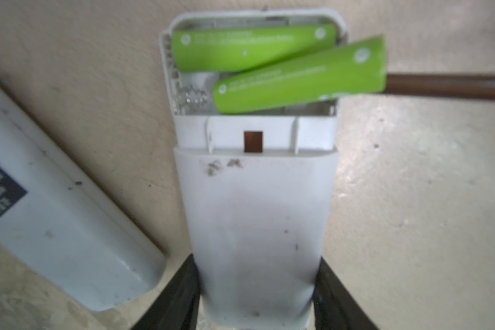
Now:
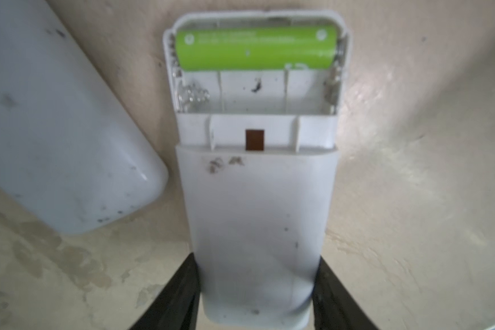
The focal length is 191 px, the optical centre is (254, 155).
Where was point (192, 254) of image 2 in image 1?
on the gripper
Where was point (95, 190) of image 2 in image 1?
[107, 285]
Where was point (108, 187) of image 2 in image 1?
[116, 284]
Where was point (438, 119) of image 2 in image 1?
[418, 210]
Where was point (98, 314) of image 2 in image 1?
out of view
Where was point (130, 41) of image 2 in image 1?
[124, 173]
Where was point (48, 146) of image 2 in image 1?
[72, 260]
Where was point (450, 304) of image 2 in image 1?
out of view
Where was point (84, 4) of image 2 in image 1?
[91, 154]
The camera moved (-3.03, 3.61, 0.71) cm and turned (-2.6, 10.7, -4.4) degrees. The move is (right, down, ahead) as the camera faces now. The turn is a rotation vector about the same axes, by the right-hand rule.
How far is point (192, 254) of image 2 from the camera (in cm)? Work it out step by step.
Match in image 1: it moves with the camera, so can't triangulate
Estimated depth ≈ 8.9 cm
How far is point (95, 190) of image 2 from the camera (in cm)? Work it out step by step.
Match in image 1: (107, 285)
Lens distortion: small, but non-square pixels can throw off triangulation
Estimated depth ≈ 7.1 cm
